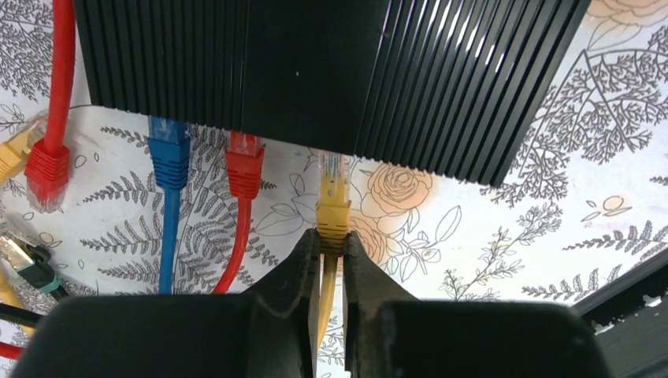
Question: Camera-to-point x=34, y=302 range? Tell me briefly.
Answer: The image puts point x=34, y=302 at a depth of 20.6 cm.

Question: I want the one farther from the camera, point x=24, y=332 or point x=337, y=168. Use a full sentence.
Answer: Of the two, point x=24, y=332 and point x=337, y=168, the farther is point x=24, y=332.

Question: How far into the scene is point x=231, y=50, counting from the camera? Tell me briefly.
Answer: Point x=231, y=50 lies at roughly 9.9 cm from the camera.

